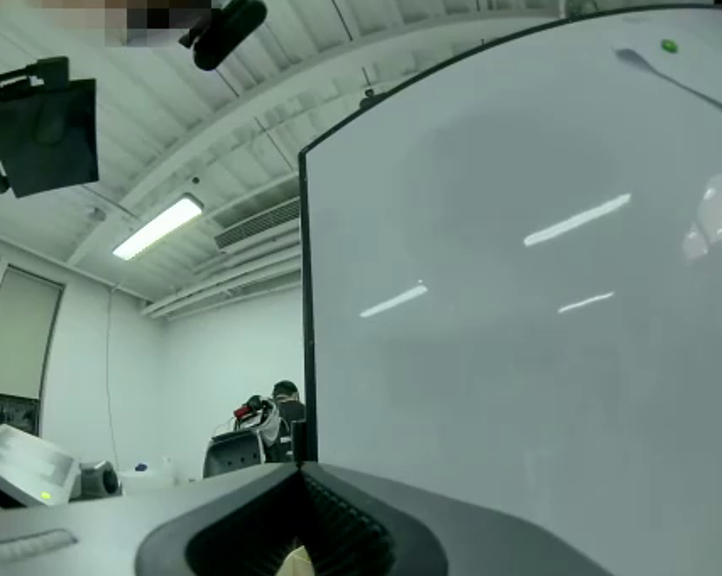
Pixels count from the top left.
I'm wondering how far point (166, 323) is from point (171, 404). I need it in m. 1.380
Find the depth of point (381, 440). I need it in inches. 10.5
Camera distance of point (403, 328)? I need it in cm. 30.7
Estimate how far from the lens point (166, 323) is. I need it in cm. 340.7
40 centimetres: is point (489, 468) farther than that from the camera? No.
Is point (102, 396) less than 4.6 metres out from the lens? Yes.
